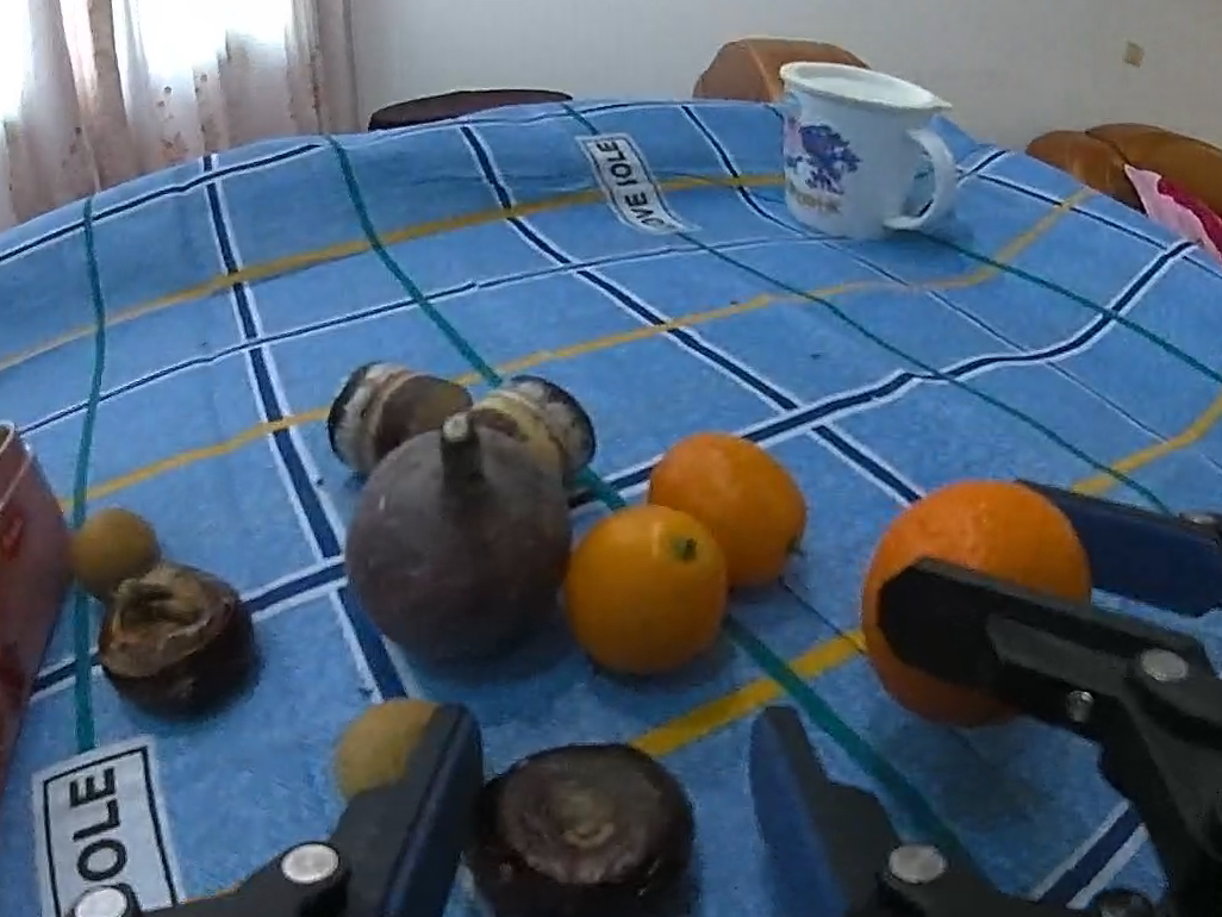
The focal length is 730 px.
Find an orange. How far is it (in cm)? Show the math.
Position in the image: (644, 590)
Edges: (646, 505), (646, 673)
Size in pixels = 673 - 505 = 168 px
Actual size ≈ 3.4 cm
Depth = focal length · actual size / size in pixels = 730 · 3.4 / 168 = 14.8 cm
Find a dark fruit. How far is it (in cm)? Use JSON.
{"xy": [174, 638], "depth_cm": 13.9}
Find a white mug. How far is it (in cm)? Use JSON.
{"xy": [856, 128], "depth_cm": 34.4}
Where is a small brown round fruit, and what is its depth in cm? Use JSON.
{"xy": [114, 541], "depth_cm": 16.2}
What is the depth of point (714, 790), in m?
0.14
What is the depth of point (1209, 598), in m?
0.11
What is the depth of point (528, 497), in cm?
14.5
